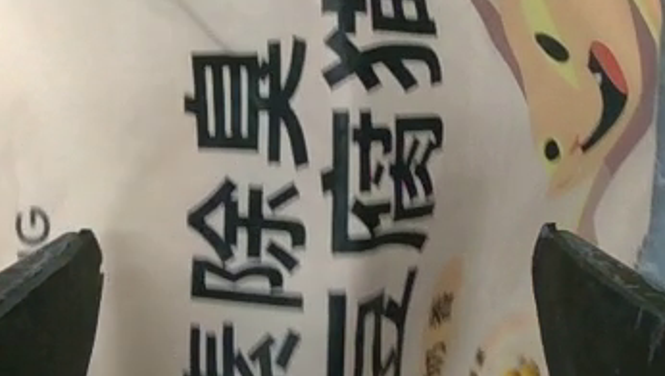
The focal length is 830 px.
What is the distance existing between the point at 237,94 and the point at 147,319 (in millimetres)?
43

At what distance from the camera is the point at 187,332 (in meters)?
0.15

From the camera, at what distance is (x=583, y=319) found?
12.2 cm

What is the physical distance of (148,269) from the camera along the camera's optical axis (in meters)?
0.15

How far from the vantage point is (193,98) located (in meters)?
0.14

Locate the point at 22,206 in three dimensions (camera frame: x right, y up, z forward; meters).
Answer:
(-0.055, -0.003, 0.147)

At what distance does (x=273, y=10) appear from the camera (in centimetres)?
13.9

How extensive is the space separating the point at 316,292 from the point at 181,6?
54 mm

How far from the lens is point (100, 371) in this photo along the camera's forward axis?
0.15m

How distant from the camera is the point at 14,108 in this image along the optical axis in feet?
0.48

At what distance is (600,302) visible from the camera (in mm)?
115

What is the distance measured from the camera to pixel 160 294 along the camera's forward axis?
5.78 inches

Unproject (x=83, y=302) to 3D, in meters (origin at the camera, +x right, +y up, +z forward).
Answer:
(-0.040, -0.018, 0.135)

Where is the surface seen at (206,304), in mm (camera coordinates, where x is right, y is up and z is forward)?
(-22, -20, 146)
